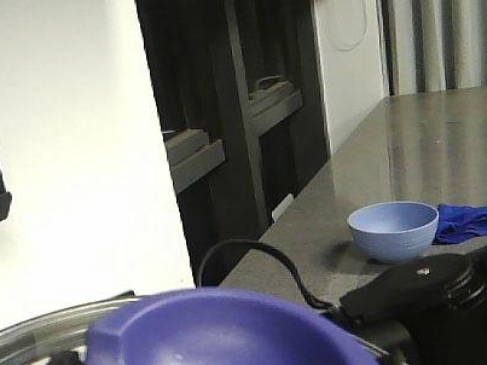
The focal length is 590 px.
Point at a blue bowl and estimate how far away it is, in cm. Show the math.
Pixel: (410, 224)
Edges: (351, 232), (435, 232)
Size in the image = 435 - 351 = 84 px
Actual size ≈ 12.8 cm
Distance from the camera = focal length · actual size / size in the image = 590 · 12.8 / 84 = 89.9 cm
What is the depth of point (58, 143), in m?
0.66
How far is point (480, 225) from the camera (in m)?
1.00
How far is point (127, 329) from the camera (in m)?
0.10
